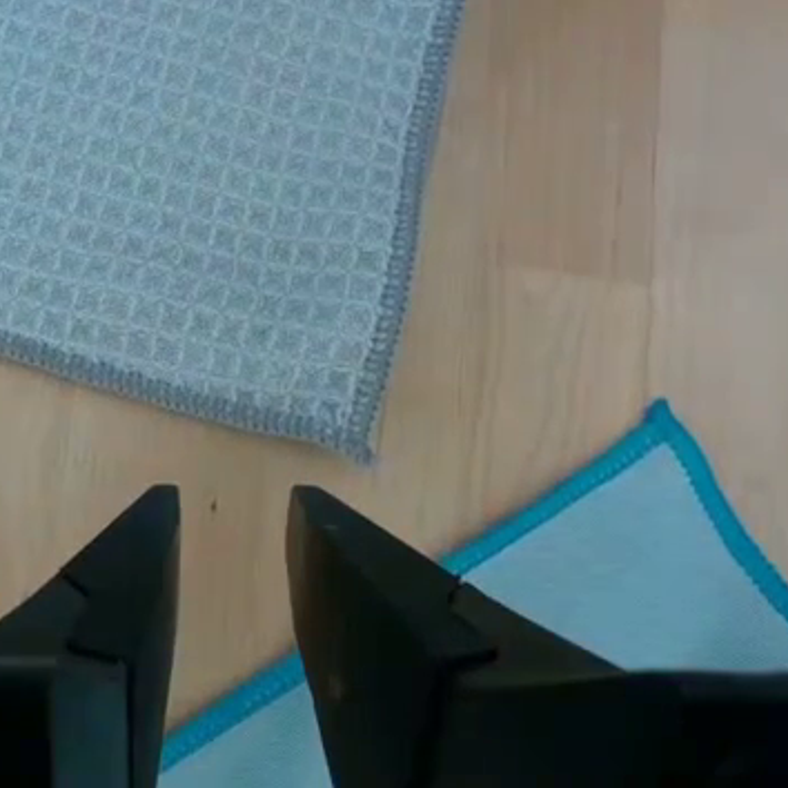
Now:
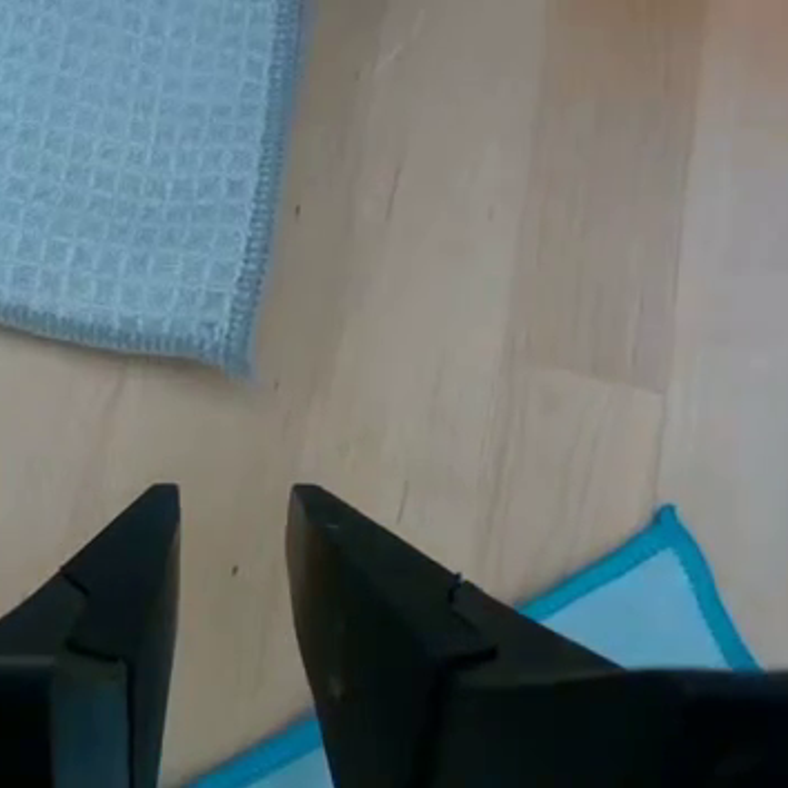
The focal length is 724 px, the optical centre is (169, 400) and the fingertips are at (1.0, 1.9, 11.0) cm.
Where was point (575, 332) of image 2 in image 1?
[551, 231]
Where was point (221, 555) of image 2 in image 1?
[198, 497]
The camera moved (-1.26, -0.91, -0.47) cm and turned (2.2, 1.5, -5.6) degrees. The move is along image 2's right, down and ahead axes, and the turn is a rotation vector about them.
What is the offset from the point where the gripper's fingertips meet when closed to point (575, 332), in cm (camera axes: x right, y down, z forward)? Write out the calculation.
In image 1: (551, 231)
Lens distortion: small
Without the rotation = (551, 231) rotated by (-2.2, -1.5, 5.6) degrees = (537, 298)
Disparity in x = 537 − 575 = -38 px
Pixels from centre = 537 − 169 = 368 px
Depth = (focal length × move right − pixels from centre × move ahead) ÷ disparity = (724 × (-1.26) − 368 × (-0.47)) ÷ (-38) = (-912.24 − (-172.96)) ÷ (-38) = -739.28 ÷ (-38) = 19.5 cm
Right of the camera = (x − centre x) × depth ÷ focal length = (575 − 169) × 19.5 ÷ 724 = 10.9 cm
Down from the camera = (y − centre y) × depth ÷ focal length = (332 − 400) × 19.5 ÷ 724 = -1.8 cm
Offset = (right, down, depth) − fingertips = (10.9, -1.8, 19.5) − (1.0, 1.9, 11.0) = (9.9, -3.7, 8.5) cm
If I closed now, would that point be between the fingertips? no
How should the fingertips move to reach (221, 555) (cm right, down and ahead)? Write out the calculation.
In image 1: (198, 497)
Lens distortion: small
Without the rotation = (198, 497) rotated by (-2.2, -1.5, 5.6) degrees = (168, 527)
Disparity in x = 168 − 221 = -53 px
Pixels from centre = 168 − 169 = -1 px
Depth = (focal length × move right − pixels from centre × move ahead) ÷ disparity = (724 × (-1.26) − (-1) × (-0.47)) ÷ (-53) = (-912.24 − 0.47) ÷ (-53) = -912.71 ÷ (-53) = 17.2 cm
Right of the camera = (x − centre x) × depth ÷ focal length = (221 − 169) × 17.2 ÷ 724 = 1.2 cm
Down from the camera = (y − centre y) × depth ÷ focal length = (555 − 400) × 17.2 ÷ 724 = 3.7 cm
Offset = (right, down, depth) − fingertips = (1.2, 3.7, 17.2) − (1.0, 1.9, 11.0) = (0.2, 1.8, 6.2) cm
If I closed now, would that point be between the fingertips? no
